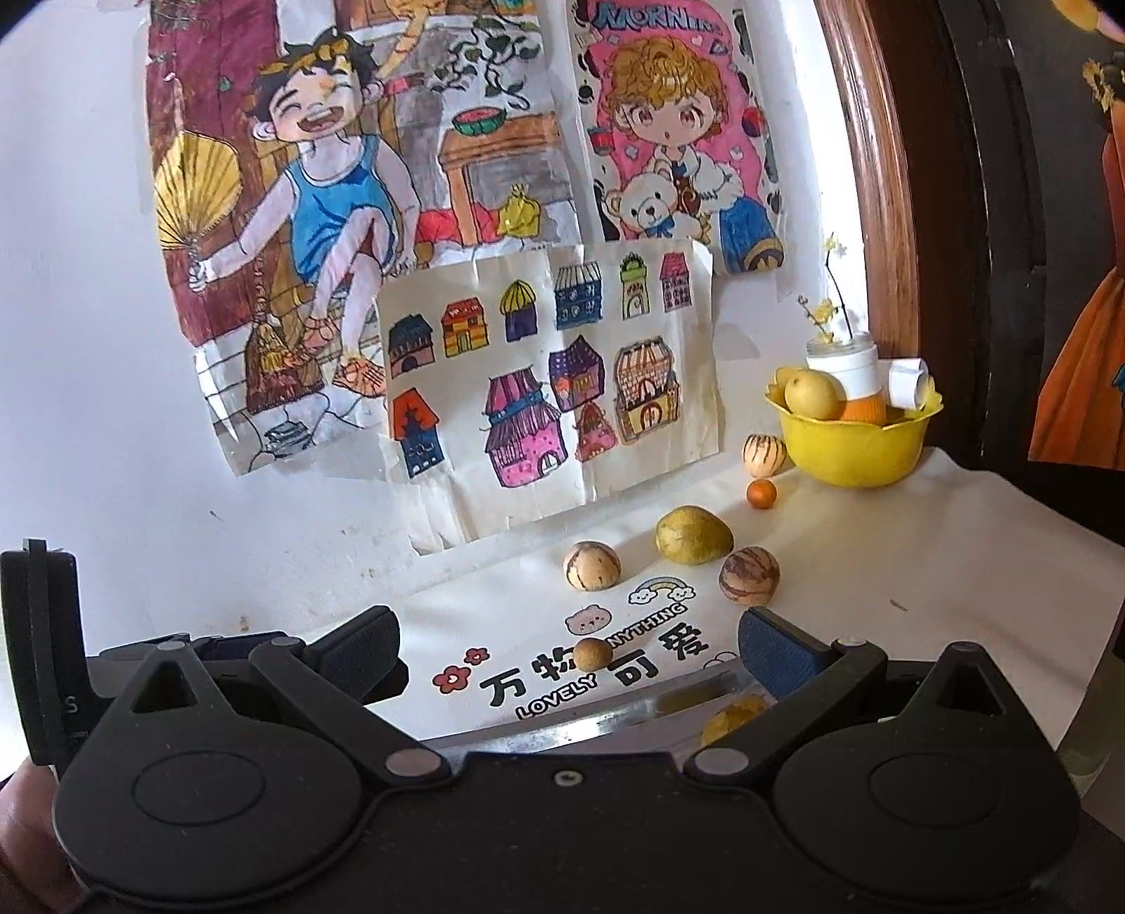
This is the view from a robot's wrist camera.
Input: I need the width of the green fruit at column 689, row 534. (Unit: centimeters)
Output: About 7.2 centimeters.
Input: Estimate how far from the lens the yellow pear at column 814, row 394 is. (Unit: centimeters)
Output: 47.6 centimeters or so.
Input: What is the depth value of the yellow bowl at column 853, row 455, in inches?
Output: The depth is 19.2 inches.
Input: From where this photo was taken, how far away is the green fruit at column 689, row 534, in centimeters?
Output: About 45.8 centimeters from the camera.
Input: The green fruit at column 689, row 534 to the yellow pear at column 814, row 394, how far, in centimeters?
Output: It's about 19.2 centimeters.
